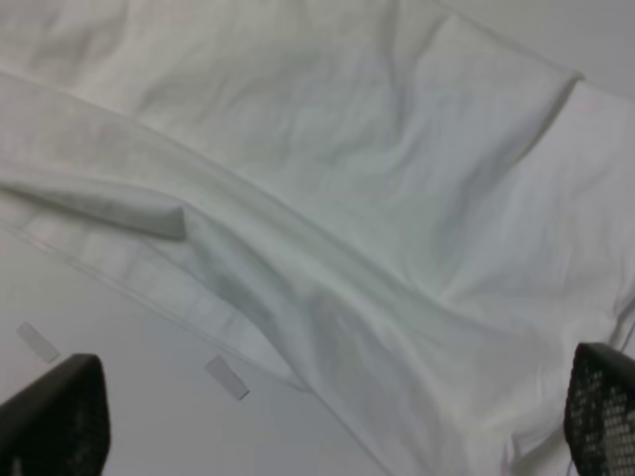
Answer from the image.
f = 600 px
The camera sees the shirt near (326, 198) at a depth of 35.8cm.
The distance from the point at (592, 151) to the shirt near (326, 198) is 15.4cm.
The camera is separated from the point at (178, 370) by 37.1cm.
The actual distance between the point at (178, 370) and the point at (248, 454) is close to 6.6cm.
